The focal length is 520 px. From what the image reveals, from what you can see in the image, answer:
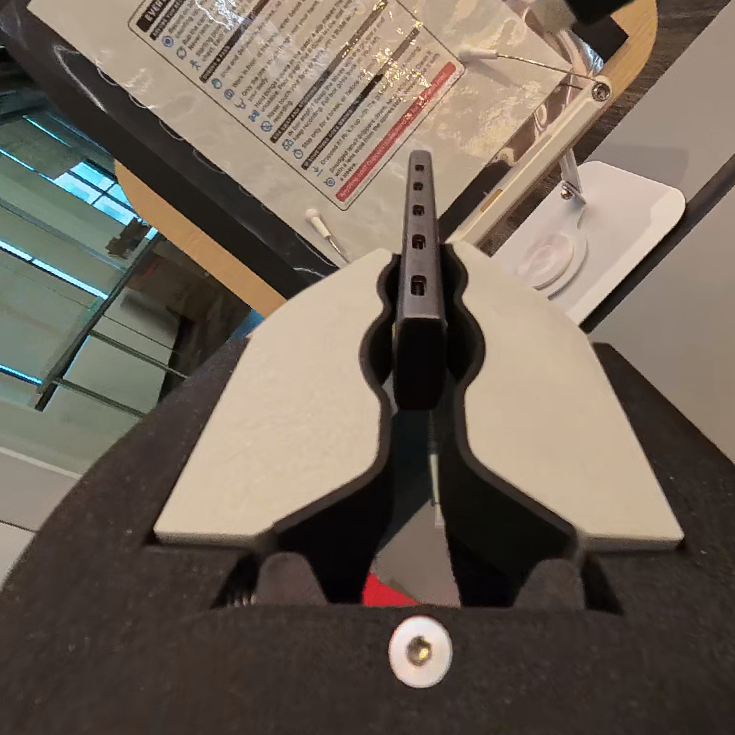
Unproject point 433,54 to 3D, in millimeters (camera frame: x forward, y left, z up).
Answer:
(310, -43, 206)

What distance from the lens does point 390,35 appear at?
0.31 meters

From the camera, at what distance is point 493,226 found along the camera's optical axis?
328 mm

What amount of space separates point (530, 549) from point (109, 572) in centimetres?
5.0

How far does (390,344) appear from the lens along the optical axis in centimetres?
10.6

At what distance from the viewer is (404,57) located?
0.31m

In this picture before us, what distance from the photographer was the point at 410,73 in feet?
1.03

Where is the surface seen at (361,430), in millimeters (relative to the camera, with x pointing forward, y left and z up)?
(80, 0, -8)

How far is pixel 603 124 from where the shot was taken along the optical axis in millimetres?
1655

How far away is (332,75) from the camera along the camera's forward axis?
0.32 m

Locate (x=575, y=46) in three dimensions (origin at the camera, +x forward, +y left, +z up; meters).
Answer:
(0.296, -0.135, 0.209)

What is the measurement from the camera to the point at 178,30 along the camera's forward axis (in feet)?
1.04

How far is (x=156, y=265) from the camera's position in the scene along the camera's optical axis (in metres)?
5.12
